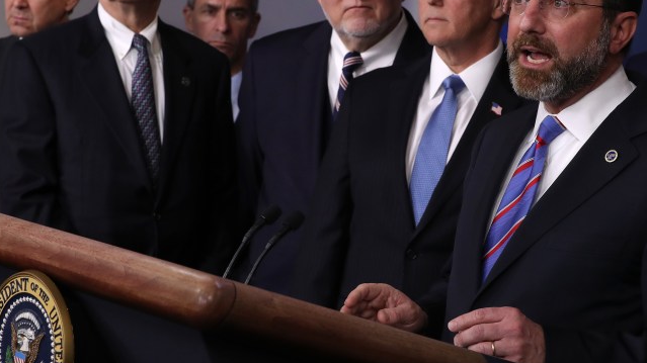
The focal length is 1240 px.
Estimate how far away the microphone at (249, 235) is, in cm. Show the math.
Edge pixels: (277, 207), (221, 276)
Real size parallel to the image plane ≈ 18.3 cm
Size in pixels = √((277 - 221)² + (276 - 207)²) = 89 px
Depth = focal length · real size / size in pixels = 1240 · 18.3 / 89 = 255.0 cm
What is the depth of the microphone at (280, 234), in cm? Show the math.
Edge pixels: (302, 213), (243, 281)
Real size parallel to the image plane ≈ 18.5 cm
Size in pixels = √((302 - 243)² + (281 - 213)²) = 90 px
Depth = focal length · real size / size in pixels = 1240 · 18.5 / 90 = 254.9 cm
